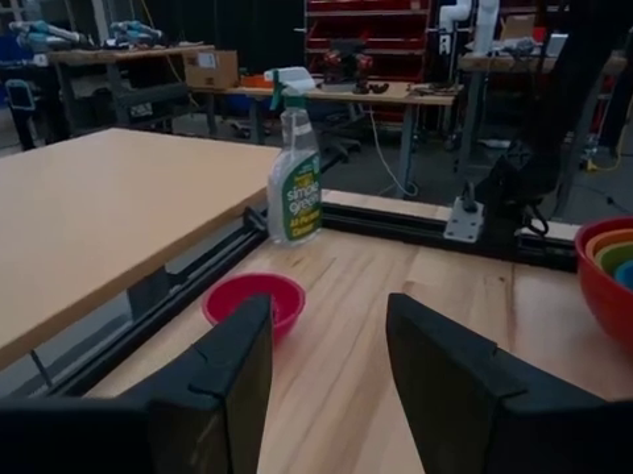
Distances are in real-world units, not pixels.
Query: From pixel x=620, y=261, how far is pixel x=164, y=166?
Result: roughly 866 mm
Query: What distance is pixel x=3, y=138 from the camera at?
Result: roughly 3636 mm
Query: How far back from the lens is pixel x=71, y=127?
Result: roughly 3212 mm
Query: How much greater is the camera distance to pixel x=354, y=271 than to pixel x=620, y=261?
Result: roughly 121 mm
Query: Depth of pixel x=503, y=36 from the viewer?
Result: roughly 2364 mm
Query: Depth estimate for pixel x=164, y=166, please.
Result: roughly 970 mm
